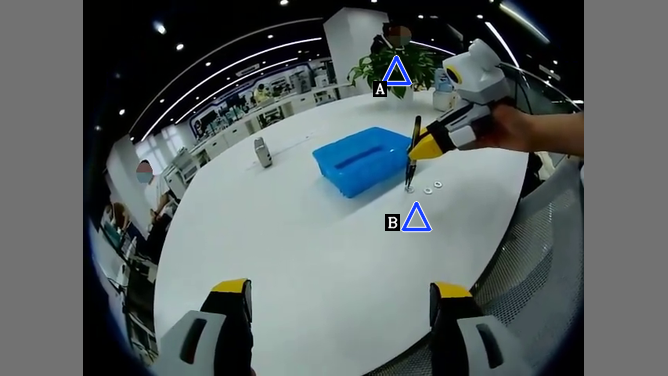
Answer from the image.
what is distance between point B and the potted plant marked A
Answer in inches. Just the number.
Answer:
20.9
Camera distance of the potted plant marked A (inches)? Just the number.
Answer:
16.8
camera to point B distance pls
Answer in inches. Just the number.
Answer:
8.8
